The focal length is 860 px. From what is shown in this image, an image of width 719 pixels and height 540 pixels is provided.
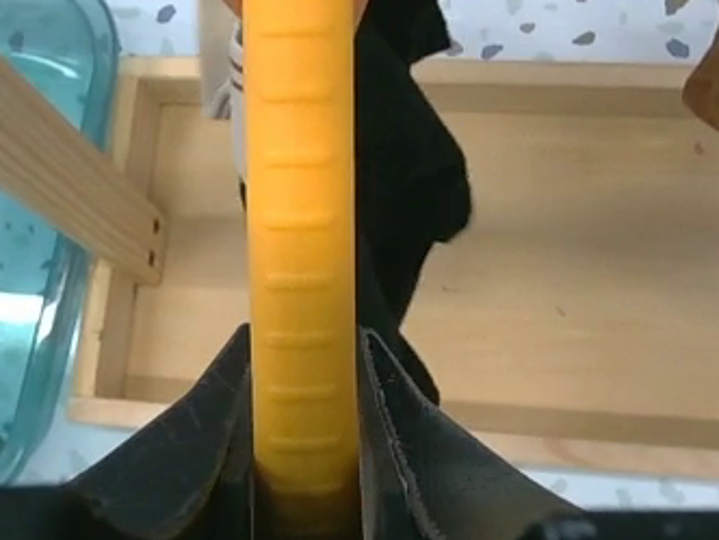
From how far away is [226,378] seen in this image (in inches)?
4.52

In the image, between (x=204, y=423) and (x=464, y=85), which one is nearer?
(x=204, y=423)

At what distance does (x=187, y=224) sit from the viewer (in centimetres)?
57.3

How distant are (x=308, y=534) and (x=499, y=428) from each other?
43.9 centimetres

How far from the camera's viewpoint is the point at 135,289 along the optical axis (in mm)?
565

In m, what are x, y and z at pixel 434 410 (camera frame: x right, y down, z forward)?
(0.009, 0.017, 0.103)

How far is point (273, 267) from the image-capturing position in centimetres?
9.7

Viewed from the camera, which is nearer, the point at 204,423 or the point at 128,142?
the point at 204,423

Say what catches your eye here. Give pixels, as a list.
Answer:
- black underwear (416, 35)

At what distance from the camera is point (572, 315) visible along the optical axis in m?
0.54

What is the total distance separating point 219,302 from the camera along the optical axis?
0.56 metres

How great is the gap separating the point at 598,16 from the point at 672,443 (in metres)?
0.28

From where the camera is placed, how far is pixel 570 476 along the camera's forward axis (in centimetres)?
52.1

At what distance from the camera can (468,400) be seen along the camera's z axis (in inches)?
20.95

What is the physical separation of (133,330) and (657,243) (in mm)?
341

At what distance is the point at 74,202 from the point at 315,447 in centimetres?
36.8

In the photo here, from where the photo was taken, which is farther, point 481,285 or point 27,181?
point 481,285

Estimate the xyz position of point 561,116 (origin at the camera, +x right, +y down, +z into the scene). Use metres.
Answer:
(0.131, -0.100, 0.558)
